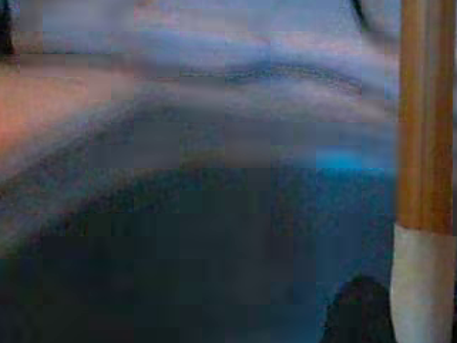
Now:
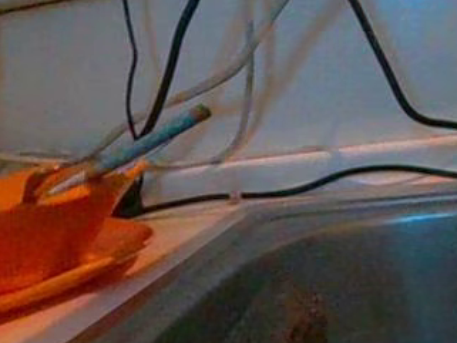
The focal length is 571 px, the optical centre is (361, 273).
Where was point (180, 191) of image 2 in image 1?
[63, 38]
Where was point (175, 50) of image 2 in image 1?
out of view
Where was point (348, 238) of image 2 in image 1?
[255, 167]
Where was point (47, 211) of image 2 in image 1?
out of view
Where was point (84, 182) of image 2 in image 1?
out of view
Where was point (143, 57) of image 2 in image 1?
out of view
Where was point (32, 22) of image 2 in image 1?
out of view
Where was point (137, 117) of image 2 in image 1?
out of view
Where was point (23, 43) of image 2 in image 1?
out of view
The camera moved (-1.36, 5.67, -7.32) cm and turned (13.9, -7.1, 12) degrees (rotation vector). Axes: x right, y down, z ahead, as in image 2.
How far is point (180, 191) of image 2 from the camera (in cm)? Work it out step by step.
Same point in image 1: (63, 38)
Lens distortion: small
With the camera's turn undone = (63, 38) rotated by (-13.9, 7.1, -12) degrees = (137, 247)
Shift in y = 247 − 191 = 56 px
Pixels from centre = 247 − 273 = -26 px
Depth = (focal length × move down − pixels from centre × move ahead) ÷ shift = (571 × 5.67 − (-26) × (-7.32)) ÷ 56 = (3237.57 − 190.32) ÷ 56 = 3047.25 ÷ 56 = 54.4 cm
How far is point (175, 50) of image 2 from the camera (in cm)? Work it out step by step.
Same point in image 1: out of view, so can't triangulate
Estimated depth ≈ 43.1 cm
